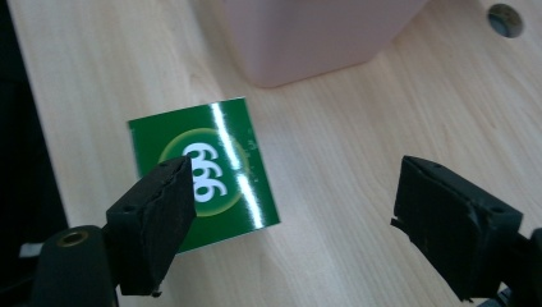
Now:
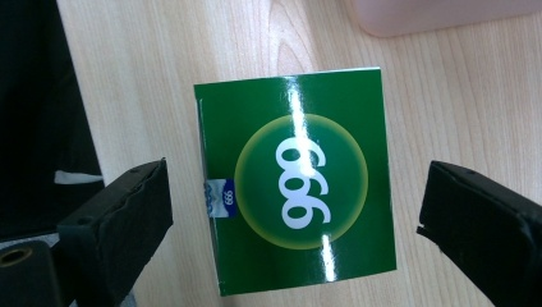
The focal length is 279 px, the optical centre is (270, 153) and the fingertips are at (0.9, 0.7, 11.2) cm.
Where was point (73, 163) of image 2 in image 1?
[39, 232]
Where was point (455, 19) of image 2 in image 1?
[318, 67]
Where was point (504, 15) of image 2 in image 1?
[350, 63]
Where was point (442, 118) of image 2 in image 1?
[327, 134]
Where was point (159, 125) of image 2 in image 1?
[113, 170]
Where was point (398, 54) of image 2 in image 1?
[285, 97]
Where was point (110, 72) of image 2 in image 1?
[74, 137]
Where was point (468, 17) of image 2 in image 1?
[327, 64]
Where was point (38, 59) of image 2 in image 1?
[15, 140]
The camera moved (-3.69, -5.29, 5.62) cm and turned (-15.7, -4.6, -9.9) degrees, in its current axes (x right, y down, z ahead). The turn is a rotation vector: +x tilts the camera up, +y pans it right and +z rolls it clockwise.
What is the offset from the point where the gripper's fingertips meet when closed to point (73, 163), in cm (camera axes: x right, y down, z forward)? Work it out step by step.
In image 1: (39, 232)
Lens distortion: small
Without the rotation = (39, 232) rotated by (15.7, 4.6, 9.9) degrees = (75, 116)
Disparity in y = 116 - 163 = -47 px
Pixels from centre = 116 - 153 = -37 px
Depth = (focal length * move down - pixels from centre * move ahead) / disparity = (279 * (-5.29) - (-37) * 5.62) / (-47) = (-1475.91 - (-207.94)) / (-47) = -1267.97 / (-47) = 27.0 cm
Right of the camera: about -19.3 cm
Down from the camera: about 1.0 cm
Offset = (right, down, depth) - fingertips = (-19.3, 1.0, 27.0) - (0.9, 0.7, 11.2) = (-20.2, 0.3, 15.8) cm
Would the fingertips close on that exact spot? no
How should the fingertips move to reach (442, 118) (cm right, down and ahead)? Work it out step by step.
In image 1: (327, 134)
Lens distortion: small
Without the rotation = (327, 134) rotated by (15.7, 4.6, 9.9) degrees = (364, 66)
Disparity in x = 364 - 442 = -78 px
Pixels from centre = 364 - 270 = 94 px
Depth = (focal length * move right - pixels from centre * move ahead) / disparity = (279 * (-3.69) - 94 * 5.62) / (-78) = (-1029.51 - 528.28) / (-78) = -1557.79 / (-78) = 20.0 cm
Right of the camera: about 12.5 cm
Down from the camera: about -2.5 cm
Offset = (right, down, depth) - fingertips = (12.5, -2.5, 20.0) - (0.9, 0.7, 11.2) = (11.6, -3.2, 8.8) cm
Would the fingertips close on that exact spot? no
